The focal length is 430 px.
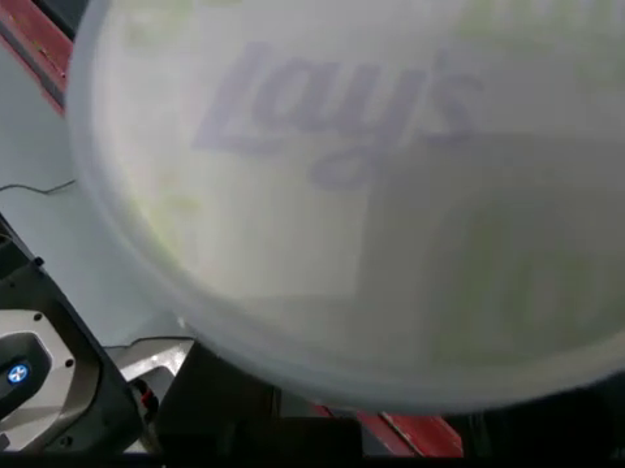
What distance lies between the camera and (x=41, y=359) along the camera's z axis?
401 mm

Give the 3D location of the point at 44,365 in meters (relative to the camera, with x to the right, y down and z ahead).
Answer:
(-0.247, 0.122, 0.399)

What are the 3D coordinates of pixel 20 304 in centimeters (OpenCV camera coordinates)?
(-28.8, 7.0, 42.6)

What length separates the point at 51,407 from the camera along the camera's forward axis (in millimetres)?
382

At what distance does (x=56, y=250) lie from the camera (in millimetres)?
1302

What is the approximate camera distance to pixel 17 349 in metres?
0.403

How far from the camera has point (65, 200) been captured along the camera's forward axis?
1.351m

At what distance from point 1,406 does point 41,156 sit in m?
1.267

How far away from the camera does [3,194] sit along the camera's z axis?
4.547ft

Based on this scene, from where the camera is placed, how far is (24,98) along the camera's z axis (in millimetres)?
1500

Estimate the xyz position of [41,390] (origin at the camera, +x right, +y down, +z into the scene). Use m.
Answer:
(-0.244, 0.142, 0.388)

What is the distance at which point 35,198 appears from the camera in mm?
1369

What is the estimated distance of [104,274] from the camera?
4.115 ft
